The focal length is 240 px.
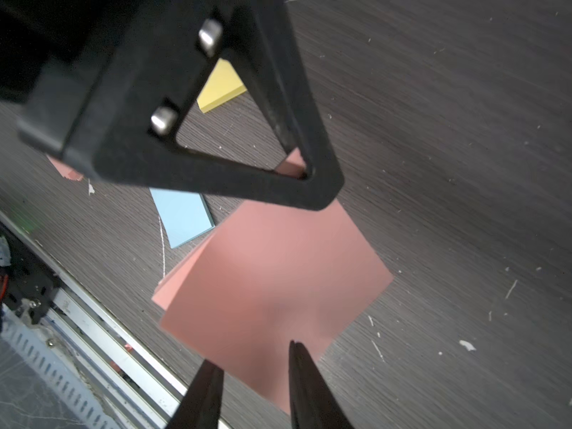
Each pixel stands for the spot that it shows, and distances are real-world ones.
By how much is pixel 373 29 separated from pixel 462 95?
9.4cm

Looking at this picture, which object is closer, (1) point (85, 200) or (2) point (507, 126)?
(2) point (507, 126)

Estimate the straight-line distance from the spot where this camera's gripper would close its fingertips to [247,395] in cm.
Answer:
20.0

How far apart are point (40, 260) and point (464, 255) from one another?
464mm

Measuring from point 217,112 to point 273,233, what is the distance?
199 millimetres

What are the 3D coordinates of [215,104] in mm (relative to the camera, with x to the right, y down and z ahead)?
(-73, -104, 240)

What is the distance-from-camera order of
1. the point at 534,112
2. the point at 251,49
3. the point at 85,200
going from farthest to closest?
the point at 85,200
the point at 534,112
the point at 251,49

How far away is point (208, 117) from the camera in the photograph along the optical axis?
24.6 cm

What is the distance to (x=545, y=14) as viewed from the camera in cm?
21.4

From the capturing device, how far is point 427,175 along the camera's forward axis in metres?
0.23

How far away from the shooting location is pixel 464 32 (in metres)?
0.22

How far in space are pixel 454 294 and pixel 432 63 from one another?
0.19 m

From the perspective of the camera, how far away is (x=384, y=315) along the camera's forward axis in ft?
0.76

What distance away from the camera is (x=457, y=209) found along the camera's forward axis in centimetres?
22.2

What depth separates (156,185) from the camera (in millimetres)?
59

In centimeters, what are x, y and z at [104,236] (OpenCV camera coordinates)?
(-21.5, 2.4, 26.2)

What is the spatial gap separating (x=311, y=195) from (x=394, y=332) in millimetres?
198

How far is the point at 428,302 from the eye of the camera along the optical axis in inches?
8.92

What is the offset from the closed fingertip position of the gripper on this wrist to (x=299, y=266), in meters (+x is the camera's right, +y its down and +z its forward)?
(0.015, -0.032, 0.005)

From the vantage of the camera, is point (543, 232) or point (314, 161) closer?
point (314, 161)

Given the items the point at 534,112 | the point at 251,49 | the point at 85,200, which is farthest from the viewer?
the point at 85,200

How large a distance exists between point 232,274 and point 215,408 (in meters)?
0.04

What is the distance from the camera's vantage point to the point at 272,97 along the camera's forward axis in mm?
76

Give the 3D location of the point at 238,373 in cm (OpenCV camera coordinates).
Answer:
(-1.9, 5.6, 9.0)

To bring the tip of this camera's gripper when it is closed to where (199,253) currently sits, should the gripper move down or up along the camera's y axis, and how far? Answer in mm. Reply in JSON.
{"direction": "up", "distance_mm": 38}

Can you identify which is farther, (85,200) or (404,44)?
(85,200)

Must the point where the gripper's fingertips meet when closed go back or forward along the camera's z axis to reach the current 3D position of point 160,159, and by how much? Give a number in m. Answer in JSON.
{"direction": "back", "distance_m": 0.037}
